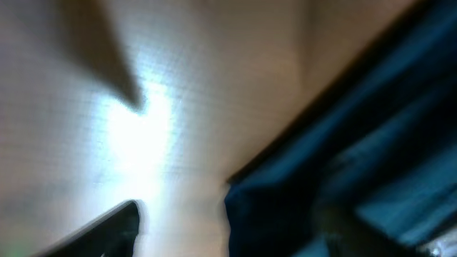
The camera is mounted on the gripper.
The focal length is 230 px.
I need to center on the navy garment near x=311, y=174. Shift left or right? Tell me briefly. The navy garment? right.
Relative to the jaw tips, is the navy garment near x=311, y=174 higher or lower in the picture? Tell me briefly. In the picture, the navy garment near x=311, y=174 appears higher than the jaw tips.
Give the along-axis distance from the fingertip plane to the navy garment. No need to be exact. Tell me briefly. Approx. 2 in.
